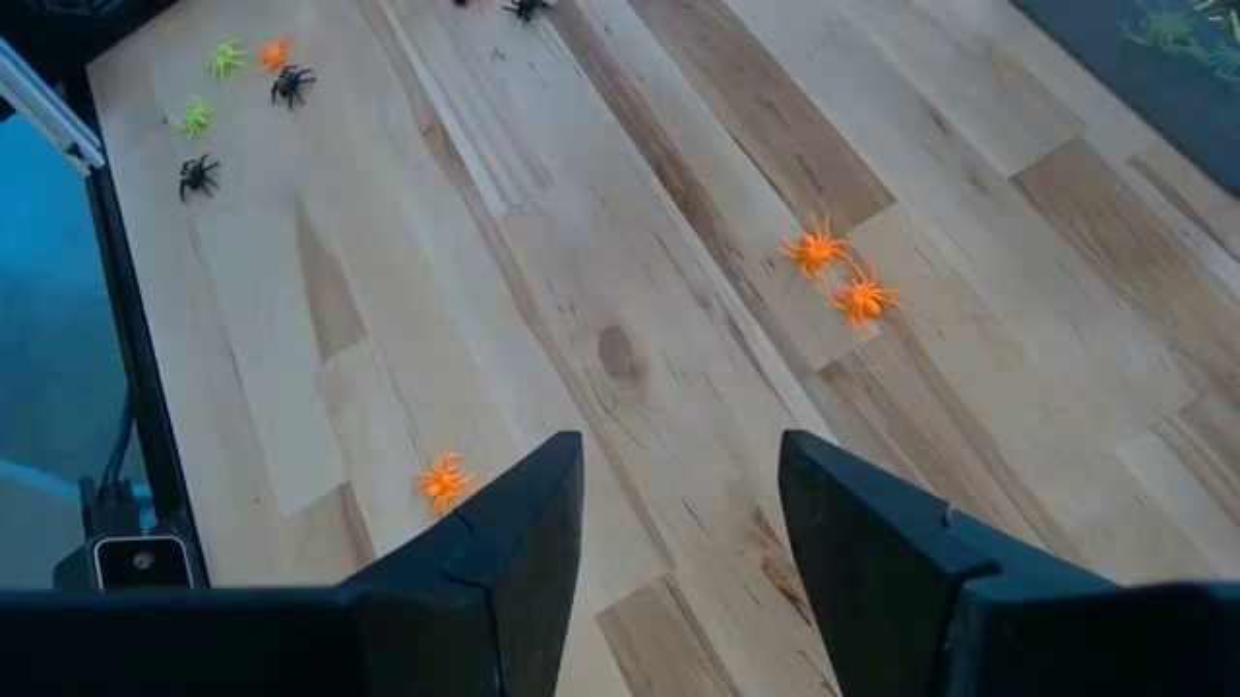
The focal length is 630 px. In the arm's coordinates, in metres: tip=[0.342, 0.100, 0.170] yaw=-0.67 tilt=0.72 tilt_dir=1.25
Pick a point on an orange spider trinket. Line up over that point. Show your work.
Orange spider trinket: at (863, 301)
Spot straight below the gripper: (774, 513)
Offset right in the picture ≈ 0.047 m
Offset up in the picture ≈ 0.094 m
Picture right, in the arm's axes = (cos(yaw), sin(yaw)) = (cos(-0.67), sin(-0.67)) = (0.784, -0.621)
Picture up, in the arm's axes = (-sin(yaw), cos(yaw)) = (0.621, 0.784)
Move = offset right × picture right + offset up × picture up = 0.047 × (0.784, -0.621) + 0.094 × (0.621, 0.784) = (0.095, 0.045) m
New position = tip + move = (0.342, 0.100) + (0.095, 0.045) = (0.437, 0.145) m
Length of the move = √(0.095² + 0.045²) = 0.105 m
Lined up to begin with (within 0.02 m)? 0.105 ≥ 0.02, so no
